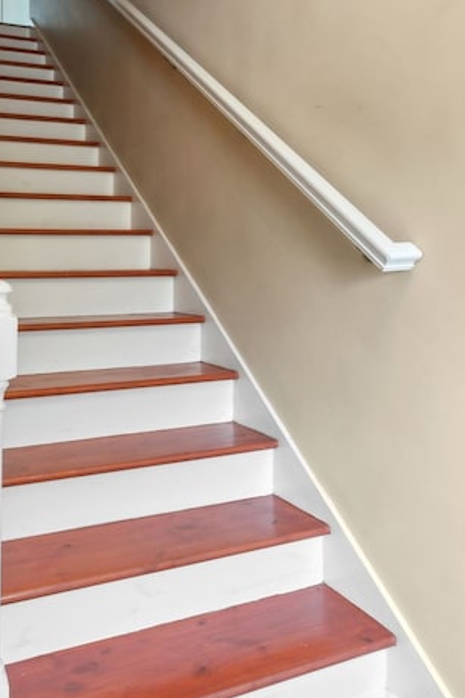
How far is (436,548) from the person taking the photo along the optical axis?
165cm

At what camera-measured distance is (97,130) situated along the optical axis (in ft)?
10.9

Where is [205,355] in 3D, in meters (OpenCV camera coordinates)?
(-0.10, 0.01, 2.44)

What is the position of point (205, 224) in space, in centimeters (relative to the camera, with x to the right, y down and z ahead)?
(-10, -44, 240)

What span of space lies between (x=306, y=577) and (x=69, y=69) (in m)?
3.08

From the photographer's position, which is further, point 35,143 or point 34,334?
point 35,143

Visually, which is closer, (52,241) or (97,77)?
(52,241)

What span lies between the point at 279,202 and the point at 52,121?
1744mm

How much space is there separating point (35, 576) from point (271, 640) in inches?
22.0

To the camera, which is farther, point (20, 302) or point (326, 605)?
point (20, 302)

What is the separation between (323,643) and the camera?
1716mm

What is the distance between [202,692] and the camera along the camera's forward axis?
5.01ft

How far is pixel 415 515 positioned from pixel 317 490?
320 mm

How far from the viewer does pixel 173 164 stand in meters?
2.59

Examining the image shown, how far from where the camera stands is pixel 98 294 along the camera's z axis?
2478 mm

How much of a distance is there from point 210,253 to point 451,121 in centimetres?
109

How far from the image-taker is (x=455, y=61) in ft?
4.68

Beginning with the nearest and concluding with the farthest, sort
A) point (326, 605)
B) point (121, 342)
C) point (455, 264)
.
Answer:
1. point (455, 264)
2. point (326, 605)
3. point (121, 342)

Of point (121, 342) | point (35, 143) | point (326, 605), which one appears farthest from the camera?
point (35, 143)

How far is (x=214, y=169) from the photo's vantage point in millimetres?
2322

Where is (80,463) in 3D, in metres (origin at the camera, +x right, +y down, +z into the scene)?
(-0.39, 0.28, 1.80)

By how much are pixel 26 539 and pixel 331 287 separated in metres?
0.99

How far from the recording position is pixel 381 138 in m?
1.62
